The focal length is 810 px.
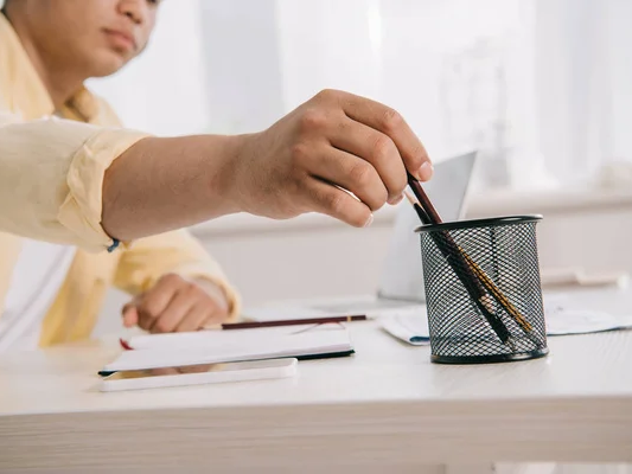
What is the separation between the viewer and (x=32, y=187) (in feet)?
2.33

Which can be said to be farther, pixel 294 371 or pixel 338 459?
pixel 294 371

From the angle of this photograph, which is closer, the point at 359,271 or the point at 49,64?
the point at 49,64

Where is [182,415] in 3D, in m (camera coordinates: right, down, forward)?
(-0.08, 0.11, 0.48)

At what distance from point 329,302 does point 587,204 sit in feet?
3.08

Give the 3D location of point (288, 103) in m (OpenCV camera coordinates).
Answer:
(-0.08, -0.40, 2.46)

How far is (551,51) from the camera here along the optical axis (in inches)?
90.0

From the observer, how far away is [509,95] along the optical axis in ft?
7.69

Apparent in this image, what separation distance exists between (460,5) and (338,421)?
80.8 inches

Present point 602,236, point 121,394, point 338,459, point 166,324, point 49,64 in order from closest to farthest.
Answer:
1. point 338,459
2. point 121,394
3. point 166,324
4. point 49,64
5. point 602,236

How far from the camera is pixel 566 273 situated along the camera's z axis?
56.5 inches

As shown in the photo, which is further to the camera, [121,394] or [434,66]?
[434,66]

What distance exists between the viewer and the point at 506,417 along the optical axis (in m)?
0.44

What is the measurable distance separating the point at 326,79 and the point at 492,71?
481 millimetres

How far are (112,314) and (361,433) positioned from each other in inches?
81.5

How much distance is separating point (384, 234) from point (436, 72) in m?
0.50

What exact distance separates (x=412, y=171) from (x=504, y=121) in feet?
6.02

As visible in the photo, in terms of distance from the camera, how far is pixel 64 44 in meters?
1.38

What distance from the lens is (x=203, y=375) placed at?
575 mm

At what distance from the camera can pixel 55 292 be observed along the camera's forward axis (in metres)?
1.46

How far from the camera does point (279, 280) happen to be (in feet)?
7.71

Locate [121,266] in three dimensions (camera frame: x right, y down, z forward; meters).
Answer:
(-0.39, 0.06, 1.62)

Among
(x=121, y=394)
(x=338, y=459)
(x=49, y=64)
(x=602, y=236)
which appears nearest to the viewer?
(x=338, y=459)
